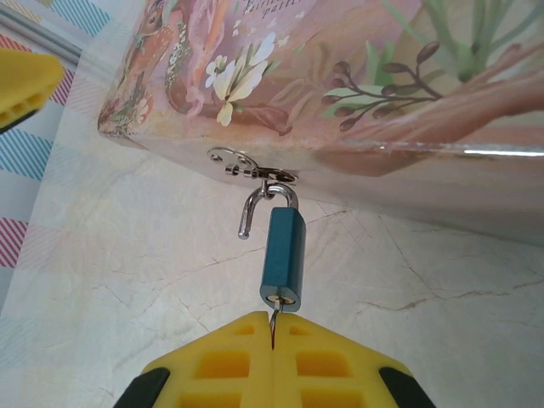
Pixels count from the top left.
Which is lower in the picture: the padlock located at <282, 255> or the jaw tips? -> The jaw tips
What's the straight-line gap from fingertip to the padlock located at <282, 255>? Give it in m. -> Approx. 0.021 m
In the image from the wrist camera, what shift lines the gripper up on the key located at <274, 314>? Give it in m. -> 0.000 m right, 0.008 m up
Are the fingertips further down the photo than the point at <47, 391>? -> No
